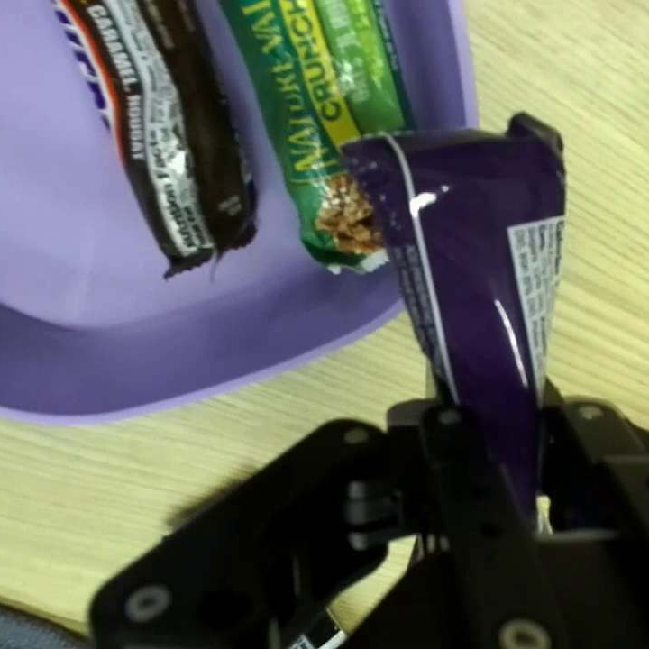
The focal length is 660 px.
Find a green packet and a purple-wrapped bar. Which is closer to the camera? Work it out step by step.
Green packet: pixel (320, 59), depth ≈ 16.4 cm
Purple-wrapped bar: pixel (464, 187), depth ≈ 12.2 cm
Compare the depths: 12.2 < 16.4
Answer: purple-wrapped bar
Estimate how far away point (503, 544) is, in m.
0.083
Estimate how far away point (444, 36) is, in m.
0.173
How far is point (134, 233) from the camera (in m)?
0.209
